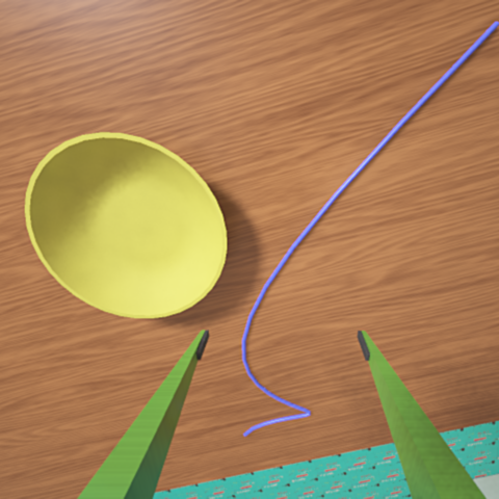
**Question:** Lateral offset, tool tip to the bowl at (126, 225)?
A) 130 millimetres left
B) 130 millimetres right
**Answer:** A)

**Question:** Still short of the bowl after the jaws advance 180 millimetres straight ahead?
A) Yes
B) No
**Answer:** B)

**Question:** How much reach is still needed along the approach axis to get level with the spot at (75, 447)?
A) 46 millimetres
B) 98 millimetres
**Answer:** B)

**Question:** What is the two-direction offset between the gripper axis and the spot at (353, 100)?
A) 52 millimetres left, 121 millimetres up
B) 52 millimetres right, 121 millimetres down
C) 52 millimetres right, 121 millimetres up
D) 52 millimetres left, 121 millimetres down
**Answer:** C)

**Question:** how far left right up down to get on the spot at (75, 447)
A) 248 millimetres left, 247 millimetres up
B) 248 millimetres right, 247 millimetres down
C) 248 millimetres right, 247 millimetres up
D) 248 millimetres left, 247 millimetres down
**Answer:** D)

